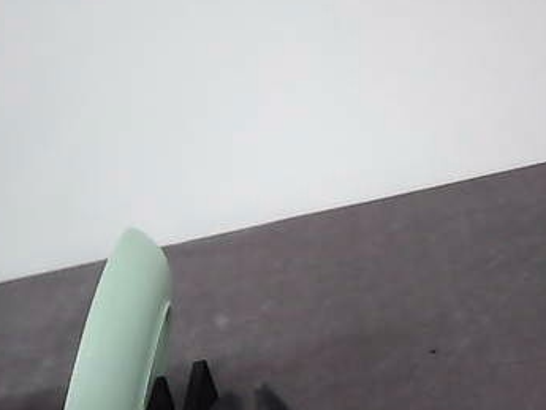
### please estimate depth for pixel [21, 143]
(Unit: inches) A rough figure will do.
It's 30 inches away.

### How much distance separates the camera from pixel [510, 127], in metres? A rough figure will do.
0.76 metres, roughly.

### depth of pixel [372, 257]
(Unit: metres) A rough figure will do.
It's 0.67 metres away.

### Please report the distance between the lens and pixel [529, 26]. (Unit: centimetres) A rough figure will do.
Roughly 72 centimetres from the viewpoint.

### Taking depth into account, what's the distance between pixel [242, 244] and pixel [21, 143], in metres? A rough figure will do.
Straight line: 0.26 metres.

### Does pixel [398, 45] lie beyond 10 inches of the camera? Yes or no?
Yes

